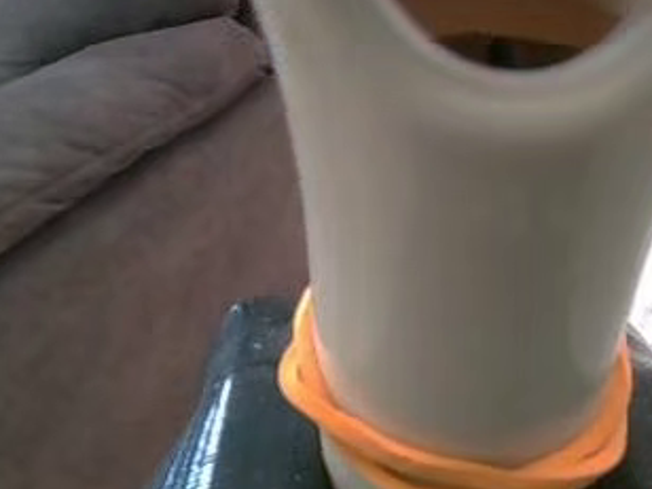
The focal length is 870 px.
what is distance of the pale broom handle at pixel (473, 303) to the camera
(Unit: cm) Around 7.0 centimeters.
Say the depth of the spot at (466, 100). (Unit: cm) 6.1 centimeters, roughly.
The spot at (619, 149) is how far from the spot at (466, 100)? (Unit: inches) approx 0.5 inches
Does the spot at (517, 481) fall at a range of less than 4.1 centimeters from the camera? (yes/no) No
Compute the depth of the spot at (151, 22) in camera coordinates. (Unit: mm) Depth: 873 millimeters.
